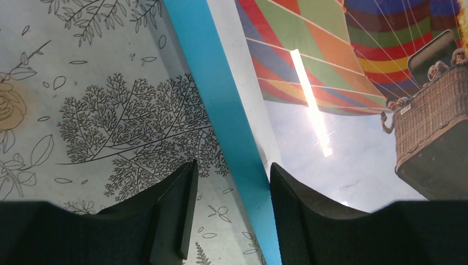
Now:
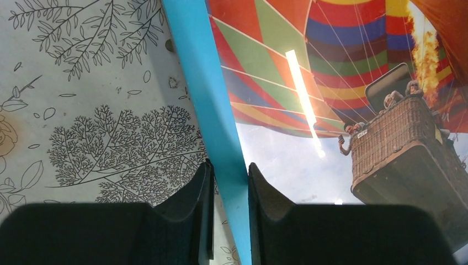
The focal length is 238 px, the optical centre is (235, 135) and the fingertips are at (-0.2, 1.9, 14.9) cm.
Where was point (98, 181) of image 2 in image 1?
[111, 158]
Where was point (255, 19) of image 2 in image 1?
out of view
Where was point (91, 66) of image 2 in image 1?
[103, 30]
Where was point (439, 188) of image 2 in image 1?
out of view
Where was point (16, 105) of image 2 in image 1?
[24, 73]
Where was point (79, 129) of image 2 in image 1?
[91, 100]
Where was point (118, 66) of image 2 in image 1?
[131, 30]
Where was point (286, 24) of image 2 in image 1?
out of view
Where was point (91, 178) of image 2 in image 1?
[104, 154]
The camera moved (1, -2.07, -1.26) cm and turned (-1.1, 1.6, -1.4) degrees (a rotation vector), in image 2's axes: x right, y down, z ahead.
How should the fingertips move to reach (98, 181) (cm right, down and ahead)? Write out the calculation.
In image 1: (111, 158)
Lens distortion: small
With the camera's turn undone = (111, 158) rotated by (1.1, -1.6, 1.4) degrees = (102, 151)
Disparity in y = 151 - 181 = -30 px
Pixels from centre = 151 - 135 = 16 px
Depth = (focal length * move down - pixels from centre * move ahead) / disparity = (238 * (-2.07) - 16 * (-1.26)) / (-30) = (-492.66 - (-20.16)) / (-30) = -472.5 / (-30) = 15.8 cm
Right of the camera = (x - centre x) * depth / focal length = (98 - 235) * 15.8 / 238 = -9.1 cm
Down from the camera = (y - centre y) * depth / focal length = (181 - 135) * 15.8 / 238 = 3.1 cm
From the fingertips = (right, down, depth) - fingertips = (-9.1, 3.1, 15.8) - (-0.2, 1.9, 14.9) = (-8.9, 1.2, 0.9) cm
Would the fingertips close on that exact spot? no
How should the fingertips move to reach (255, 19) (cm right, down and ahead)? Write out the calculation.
In image 1: out of view, so can't triangulate
Depth by eye ~ 14.8 cm
Right of the camera = (x - centre x) * depth / focal length = (255 - 235) * 14.8 / 238 = 1.2 cm
Down from the camera = (y - centre y) * depth / focal length = (19 - 135) * 14.8 / 238 = -7.2 cm
From the fingertips = (right, down, depth) - fingertips = (1.2, -7.2, 14.8) - (-0.2, 1.9, 14.9) = (1.4, -9.1, -0.1) cm
Would the fingertips close on that exact spot? no
